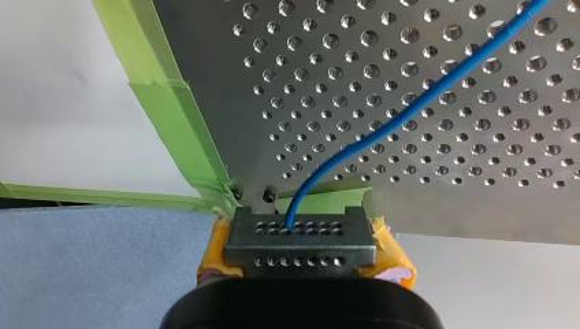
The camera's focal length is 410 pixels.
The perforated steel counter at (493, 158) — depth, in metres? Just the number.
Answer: 0.263
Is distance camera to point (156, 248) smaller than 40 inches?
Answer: Yes
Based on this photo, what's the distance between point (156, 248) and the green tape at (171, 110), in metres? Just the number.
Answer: 0.224
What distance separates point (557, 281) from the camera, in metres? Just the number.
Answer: 0.365
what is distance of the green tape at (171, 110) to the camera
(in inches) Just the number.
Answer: 11.6
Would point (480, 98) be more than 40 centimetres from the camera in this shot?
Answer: No
